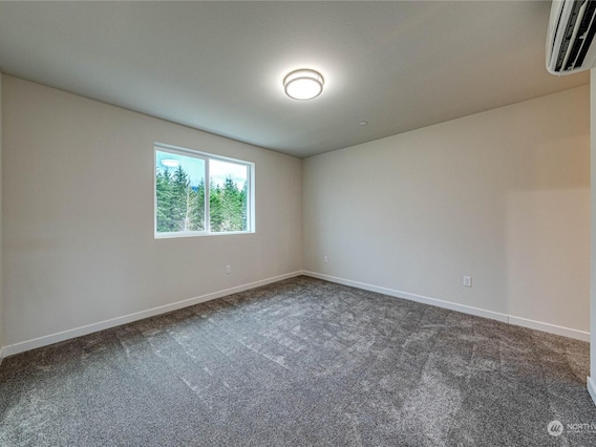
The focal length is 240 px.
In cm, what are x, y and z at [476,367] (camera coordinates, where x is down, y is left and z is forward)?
(112, -138, 195)

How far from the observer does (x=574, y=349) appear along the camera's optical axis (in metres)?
2.22

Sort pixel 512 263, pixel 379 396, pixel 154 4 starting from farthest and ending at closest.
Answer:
pixel 512 263
pixel 379 396
pixel 154 4

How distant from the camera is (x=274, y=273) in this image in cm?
444

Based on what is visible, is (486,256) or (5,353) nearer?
(5,353)

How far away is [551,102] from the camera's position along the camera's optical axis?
254 centimetres

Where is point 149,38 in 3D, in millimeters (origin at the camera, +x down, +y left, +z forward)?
(-1275, 1027, 1642)

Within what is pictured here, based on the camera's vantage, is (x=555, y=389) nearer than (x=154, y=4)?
No

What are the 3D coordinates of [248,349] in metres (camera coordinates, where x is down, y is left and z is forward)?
(1.13, 0.46, 2.18)

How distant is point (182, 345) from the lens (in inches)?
87.4

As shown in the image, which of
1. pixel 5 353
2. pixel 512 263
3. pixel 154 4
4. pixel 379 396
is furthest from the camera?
pixel 512 263

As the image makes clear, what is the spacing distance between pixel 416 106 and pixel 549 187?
1555mm

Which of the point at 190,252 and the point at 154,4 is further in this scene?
the point at 190,252

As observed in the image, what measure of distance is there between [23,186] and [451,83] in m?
3.97

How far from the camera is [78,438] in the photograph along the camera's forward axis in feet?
4.17

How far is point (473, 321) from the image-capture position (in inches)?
111

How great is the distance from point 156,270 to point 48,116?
6.00 feet

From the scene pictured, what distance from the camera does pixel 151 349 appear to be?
2139mm

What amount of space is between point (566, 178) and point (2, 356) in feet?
17.4

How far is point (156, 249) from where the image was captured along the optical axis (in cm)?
293

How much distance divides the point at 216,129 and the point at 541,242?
13.1 ft

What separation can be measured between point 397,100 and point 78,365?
3764mm

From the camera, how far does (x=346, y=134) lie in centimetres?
362
